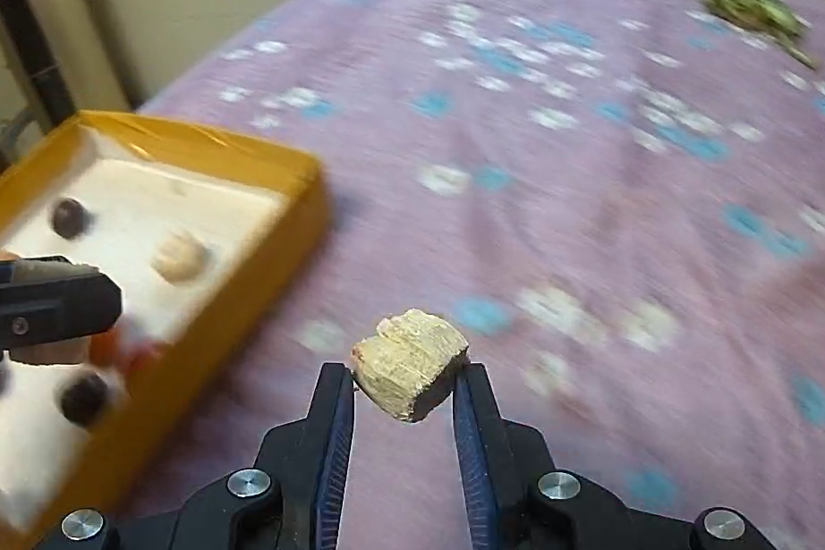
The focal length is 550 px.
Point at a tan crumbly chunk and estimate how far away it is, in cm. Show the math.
Position in the image: (408, 365)
Edges: (371, 398), (450, 324)
Size in pixels = √((450 − 371)² + (398 − 324)²) = 108 px
Actual size ≈ 2.3 cm
Depth = focal length × actual size ÷ size in pixels = 550 × 2.3 ÷ 108 = 11.7 cm
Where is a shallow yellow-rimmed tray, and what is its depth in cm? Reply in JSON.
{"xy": [149, 179], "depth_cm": 35.2}
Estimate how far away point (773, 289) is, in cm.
21.3
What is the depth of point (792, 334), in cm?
19.4
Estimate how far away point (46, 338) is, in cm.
13.2
